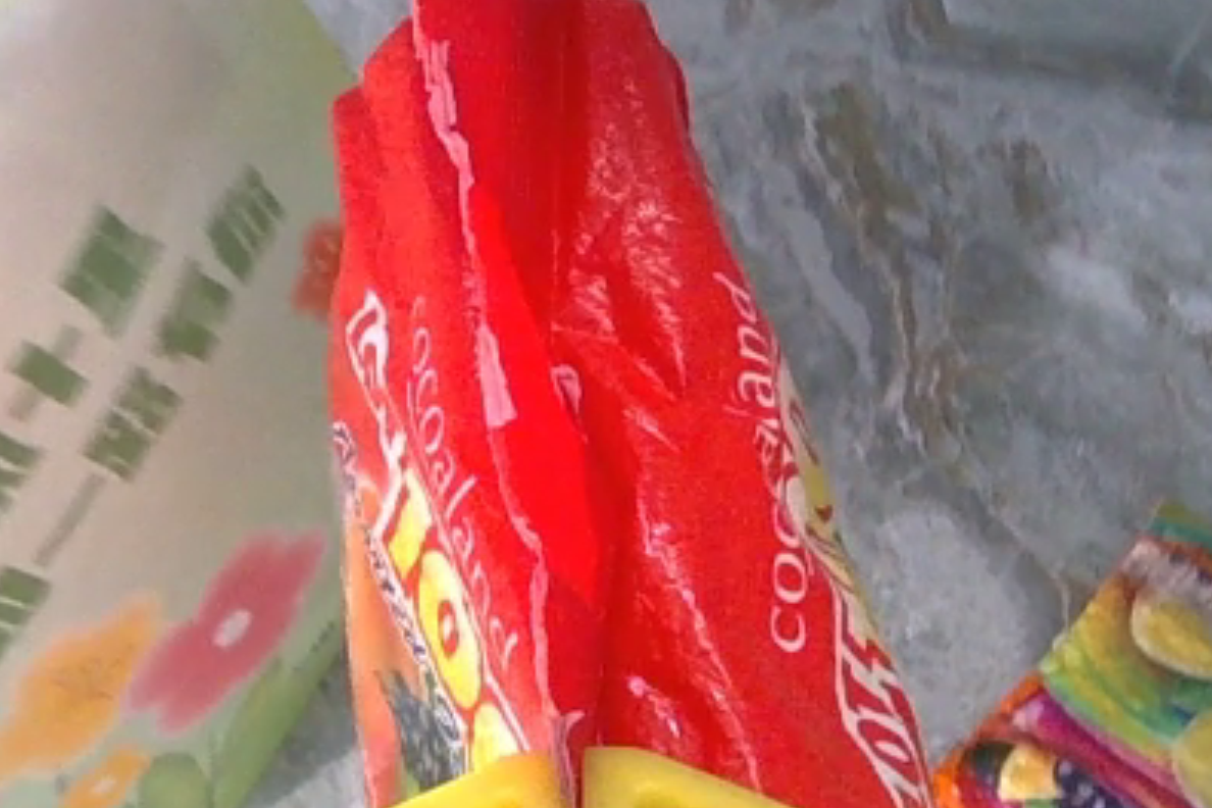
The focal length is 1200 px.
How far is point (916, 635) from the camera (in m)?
0.366
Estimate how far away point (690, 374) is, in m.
0.118
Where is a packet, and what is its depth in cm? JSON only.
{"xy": [598, 558], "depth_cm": 10.2}
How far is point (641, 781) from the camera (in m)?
0.084
